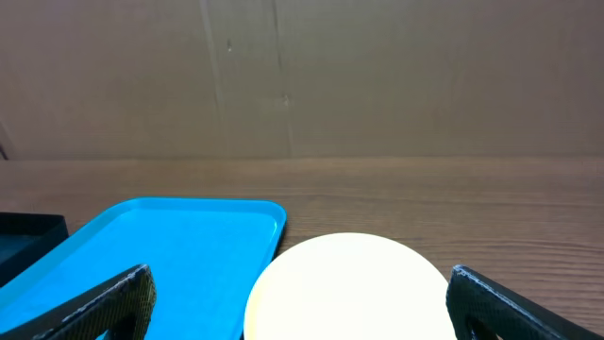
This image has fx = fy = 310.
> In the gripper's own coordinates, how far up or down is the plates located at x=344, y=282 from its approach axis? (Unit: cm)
down 16.8 cm
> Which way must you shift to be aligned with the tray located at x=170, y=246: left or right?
left
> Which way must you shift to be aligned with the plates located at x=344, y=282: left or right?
right
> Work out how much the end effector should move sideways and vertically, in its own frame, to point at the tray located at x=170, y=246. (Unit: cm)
left 17.7 cm / down 19.7 cm
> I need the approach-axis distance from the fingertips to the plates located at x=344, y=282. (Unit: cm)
16.7 cm
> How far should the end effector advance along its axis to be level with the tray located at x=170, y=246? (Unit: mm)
259 mm
